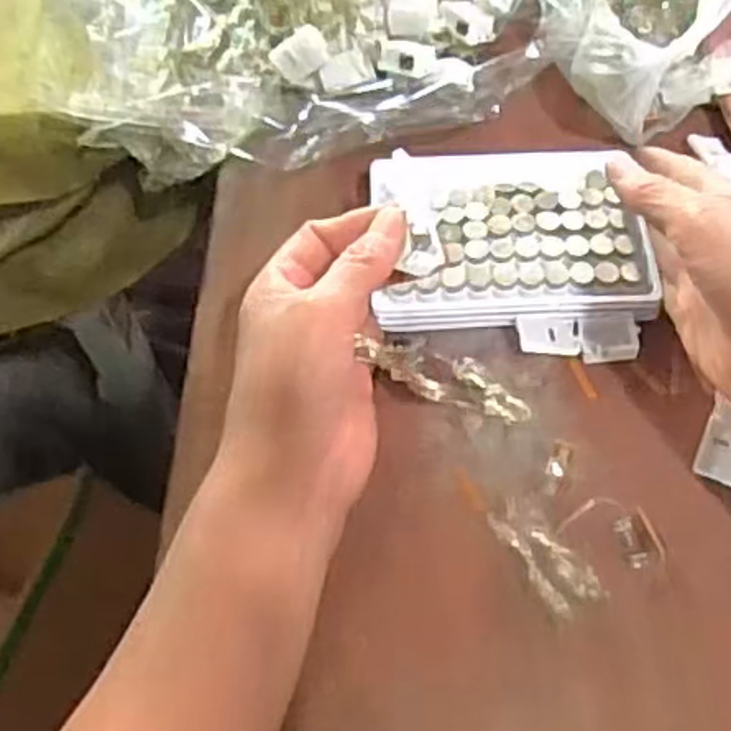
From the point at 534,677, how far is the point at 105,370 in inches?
16.98

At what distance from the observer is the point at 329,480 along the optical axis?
341mm

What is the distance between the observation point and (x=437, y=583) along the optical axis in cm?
37.1

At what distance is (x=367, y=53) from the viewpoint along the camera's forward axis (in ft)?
1.584

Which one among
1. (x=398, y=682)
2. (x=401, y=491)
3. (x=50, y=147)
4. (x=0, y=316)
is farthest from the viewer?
(x=0, y=316)

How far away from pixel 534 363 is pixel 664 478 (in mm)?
77

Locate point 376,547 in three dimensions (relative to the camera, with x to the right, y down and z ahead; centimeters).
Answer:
(0.6, 7.1, 38.1)

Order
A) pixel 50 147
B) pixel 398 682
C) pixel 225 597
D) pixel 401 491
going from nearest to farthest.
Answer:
pixel 225 597, pixel 398 682, pixel 401 491, pixel 50 147

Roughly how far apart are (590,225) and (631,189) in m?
0.077

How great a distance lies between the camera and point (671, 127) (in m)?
0.493

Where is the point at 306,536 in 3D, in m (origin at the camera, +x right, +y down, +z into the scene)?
(-0.019, 0.057, 0.330)

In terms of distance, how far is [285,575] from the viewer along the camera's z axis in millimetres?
323

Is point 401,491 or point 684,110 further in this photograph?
point 684,110

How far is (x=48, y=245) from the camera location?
0.574 metres

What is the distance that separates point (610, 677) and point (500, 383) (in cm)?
12.9

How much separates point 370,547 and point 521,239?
155 millimetres

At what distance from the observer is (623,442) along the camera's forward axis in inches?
15.51

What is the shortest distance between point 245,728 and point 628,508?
16.6 centimetres

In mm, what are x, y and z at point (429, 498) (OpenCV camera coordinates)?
(27, 54, 391)

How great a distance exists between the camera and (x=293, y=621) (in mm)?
325

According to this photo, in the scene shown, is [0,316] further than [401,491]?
Yes

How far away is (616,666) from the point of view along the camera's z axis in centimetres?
34.7

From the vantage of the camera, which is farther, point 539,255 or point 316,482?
point 539,255
